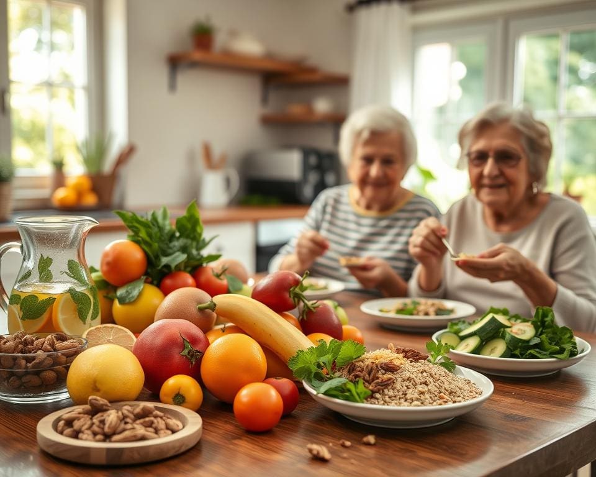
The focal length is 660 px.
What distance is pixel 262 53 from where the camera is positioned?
4066mm

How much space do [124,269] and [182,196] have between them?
2872 mm

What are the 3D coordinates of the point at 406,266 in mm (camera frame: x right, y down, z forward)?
(376, 98, 2264)

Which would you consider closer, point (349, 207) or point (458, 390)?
point (458, 390)

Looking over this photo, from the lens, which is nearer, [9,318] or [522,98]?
[9,318]

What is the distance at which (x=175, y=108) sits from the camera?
3.90 metres

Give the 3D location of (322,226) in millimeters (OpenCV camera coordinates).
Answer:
(93, -46, 2492)

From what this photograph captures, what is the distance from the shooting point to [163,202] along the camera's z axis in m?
3.94

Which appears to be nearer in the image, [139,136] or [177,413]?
[177,413]

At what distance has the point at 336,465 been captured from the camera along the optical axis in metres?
0.80

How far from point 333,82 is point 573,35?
1.52m

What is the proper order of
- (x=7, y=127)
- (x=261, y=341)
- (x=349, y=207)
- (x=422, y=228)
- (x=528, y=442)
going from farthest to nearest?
1. (x=7, y=127)
2. (x=349, y=207)
3. (x=422, y=228)
4. (x=261, y=341)
5. (x=528, y=442)

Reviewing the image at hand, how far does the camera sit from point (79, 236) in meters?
1.12

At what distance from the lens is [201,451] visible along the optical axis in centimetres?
84

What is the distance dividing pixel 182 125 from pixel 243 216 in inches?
33.3

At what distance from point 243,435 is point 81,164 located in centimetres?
306

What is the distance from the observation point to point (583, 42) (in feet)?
11.2

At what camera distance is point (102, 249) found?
2.90 meters

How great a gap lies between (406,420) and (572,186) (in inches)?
117

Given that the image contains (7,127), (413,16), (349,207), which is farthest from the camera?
(413,16)

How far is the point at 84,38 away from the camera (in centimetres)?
366

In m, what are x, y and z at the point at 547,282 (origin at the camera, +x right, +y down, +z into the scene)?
(0.61, 0.11, 1.59)

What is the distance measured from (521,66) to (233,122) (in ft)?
5.88
